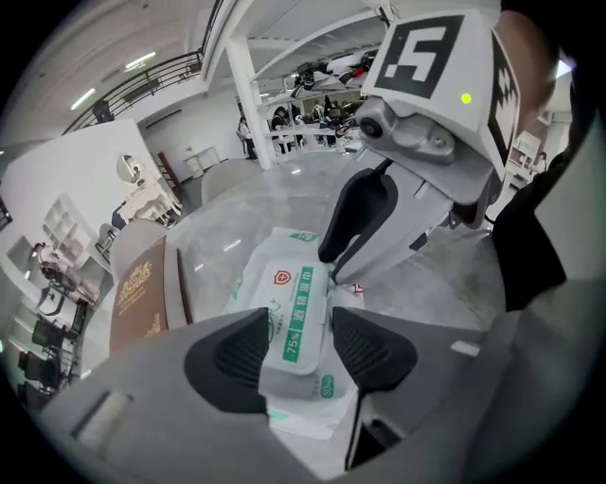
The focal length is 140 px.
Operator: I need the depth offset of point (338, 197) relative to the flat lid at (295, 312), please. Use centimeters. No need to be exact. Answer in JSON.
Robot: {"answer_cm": 2}
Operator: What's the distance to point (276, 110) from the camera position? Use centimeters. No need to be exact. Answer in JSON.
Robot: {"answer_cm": 259}
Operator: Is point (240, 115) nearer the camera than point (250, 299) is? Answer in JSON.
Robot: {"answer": false}
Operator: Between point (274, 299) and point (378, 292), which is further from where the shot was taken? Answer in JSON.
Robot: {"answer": "point (378, 292)"}
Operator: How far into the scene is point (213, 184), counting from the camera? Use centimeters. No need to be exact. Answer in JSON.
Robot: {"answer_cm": 57}
